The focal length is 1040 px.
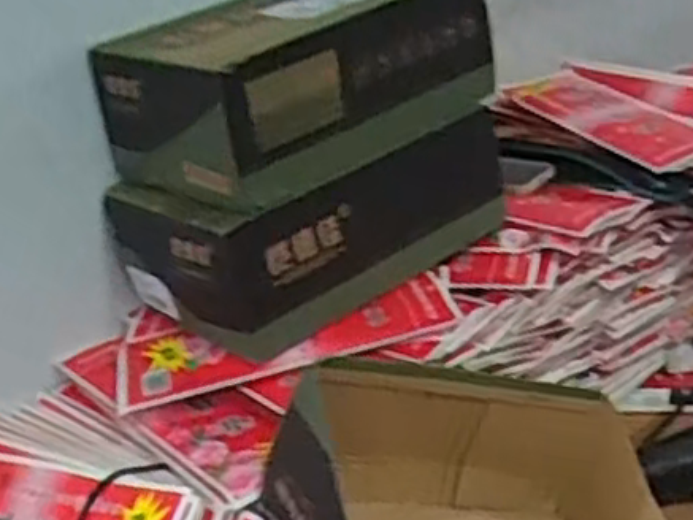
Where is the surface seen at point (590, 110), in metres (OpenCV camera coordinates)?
(0.287, -0.176, 1.227)

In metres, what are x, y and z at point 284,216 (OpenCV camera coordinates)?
(-0.051, -0.036, 0.844)

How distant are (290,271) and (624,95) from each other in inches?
23.15

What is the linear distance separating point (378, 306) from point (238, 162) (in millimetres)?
194

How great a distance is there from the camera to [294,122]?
876 millimetres

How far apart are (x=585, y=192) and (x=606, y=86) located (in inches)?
10.79

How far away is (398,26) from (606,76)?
52.1cm

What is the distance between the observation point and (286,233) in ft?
2.799

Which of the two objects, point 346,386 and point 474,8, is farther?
point 474,8

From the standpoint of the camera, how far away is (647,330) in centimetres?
113.6

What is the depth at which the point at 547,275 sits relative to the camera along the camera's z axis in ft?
3.225

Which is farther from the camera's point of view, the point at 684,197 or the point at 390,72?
the point at 684,197

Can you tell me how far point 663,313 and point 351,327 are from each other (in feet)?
1.378

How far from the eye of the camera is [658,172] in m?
1.077

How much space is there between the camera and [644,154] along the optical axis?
1.093 metres

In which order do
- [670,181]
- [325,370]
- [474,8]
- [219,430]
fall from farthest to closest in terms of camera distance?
[670,181], [474,8], [219,430], [325,370]

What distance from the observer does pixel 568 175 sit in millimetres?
1106

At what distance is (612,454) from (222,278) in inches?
15.64

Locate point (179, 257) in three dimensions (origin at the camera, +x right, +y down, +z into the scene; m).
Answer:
(-0.141, -0.002, 0.874)

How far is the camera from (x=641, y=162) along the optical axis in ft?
3.555

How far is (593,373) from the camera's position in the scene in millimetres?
1096

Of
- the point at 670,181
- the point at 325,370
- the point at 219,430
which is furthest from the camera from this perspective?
the point at 670,181
